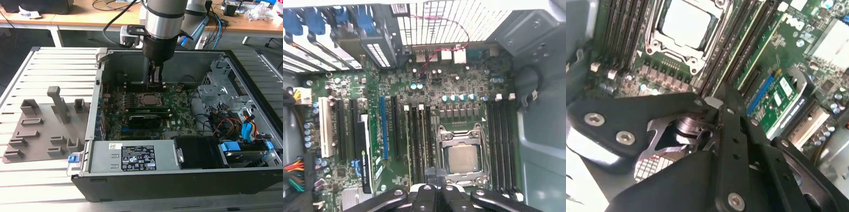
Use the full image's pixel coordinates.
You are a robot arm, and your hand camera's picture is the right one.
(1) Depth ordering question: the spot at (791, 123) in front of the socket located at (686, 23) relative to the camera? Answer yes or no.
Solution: no
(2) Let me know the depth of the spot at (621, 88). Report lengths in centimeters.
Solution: about 28.1 cm
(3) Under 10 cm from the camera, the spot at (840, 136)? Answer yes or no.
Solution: no
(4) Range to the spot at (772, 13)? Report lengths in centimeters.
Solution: about 21.7 cm
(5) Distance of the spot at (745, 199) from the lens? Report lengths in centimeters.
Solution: about 6.7 cm
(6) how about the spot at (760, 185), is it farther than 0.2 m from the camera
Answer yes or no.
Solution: no
